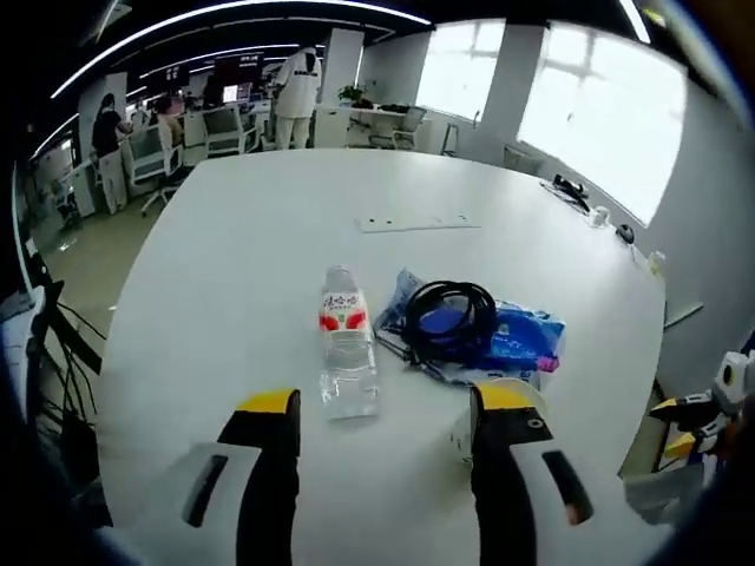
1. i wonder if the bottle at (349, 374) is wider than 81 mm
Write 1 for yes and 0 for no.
0
